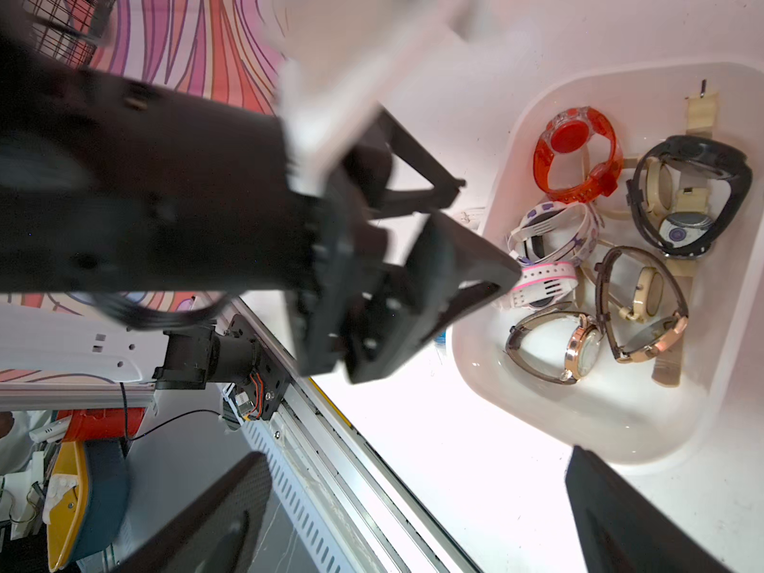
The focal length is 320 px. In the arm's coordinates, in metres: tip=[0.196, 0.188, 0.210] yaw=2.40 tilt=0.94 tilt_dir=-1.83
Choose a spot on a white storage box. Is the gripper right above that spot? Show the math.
White storage box: at (643, 424)
Where the gripper would land: (559, 430)
Error right in the picture ≈ 0.058 m
Error up in the picture ≈ 0.007 m
Picture right, in the arm's axes = (cos(yaw), sin(yaw)) = (cos(2.40), sin(2.40)) = (-0.737, 0.675)
Picture up, in the arm's axes = (-sin(yaw), cos(yaw)) = (-0.675, -0.737)
Move = error right · picture right + error up · picture up = 0.058 · (-0.737, 0.675) + 0.007 · (-0.675, -0.737) = (-0.047, 0.034) m
New position = tip + move = (0.196, 0.188) + (-0.047, 0.034) = (0.149, 0.222) m
Length of the move = √((-0.047)² + 0.034²) = 0.058 m
Lined up (within 0.02 m)? 0.058 ≥ 0.02, so no
